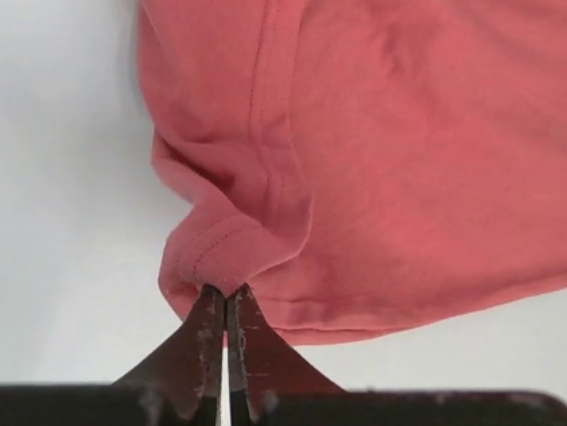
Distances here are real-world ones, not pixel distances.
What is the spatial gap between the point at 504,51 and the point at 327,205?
0.368 feet

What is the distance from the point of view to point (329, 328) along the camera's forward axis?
26.9 centimetres

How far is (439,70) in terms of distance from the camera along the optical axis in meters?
0.259

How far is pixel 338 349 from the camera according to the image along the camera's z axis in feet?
0.922

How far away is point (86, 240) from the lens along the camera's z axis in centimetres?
24.3

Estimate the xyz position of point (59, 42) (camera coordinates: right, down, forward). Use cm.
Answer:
(-10.0, -7.6, 22.6)

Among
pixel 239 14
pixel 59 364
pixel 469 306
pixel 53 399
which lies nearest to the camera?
pixel 53 399

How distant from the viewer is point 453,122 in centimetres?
26.8

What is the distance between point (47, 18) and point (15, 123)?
48mm

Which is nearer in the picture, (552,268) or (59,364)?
(59,364)

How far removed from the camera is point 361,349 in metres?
0.284

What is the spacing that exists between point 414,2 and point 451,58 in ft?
0.106

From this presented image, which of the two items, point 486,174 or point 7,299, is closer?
point 7,299

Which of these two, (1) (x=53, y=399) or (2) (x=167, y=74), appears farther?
(2) (x=167, y=74)

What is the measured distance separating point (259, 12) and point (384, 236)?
12.2cm

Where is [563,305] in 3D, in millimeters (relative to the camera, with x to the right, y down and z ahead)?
(155, 51, 307)

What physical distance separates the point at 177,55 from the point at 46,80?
6.6cm

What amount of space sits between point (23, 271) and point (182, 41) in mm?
131

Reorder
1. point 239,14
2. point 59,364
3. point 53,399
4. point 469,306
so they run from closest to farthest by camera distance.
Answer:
point 53,399, point 239,14, point 59,364, point 469,306

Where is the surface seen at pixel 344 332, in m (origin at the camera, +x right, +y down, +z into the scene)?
(0.030, 0.061, 0.275)

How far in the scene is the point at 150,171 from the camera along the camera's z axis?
0.244m

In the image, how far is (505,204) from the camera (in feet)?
0.933

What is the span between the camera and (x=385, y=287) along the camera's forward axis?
277 millimetres
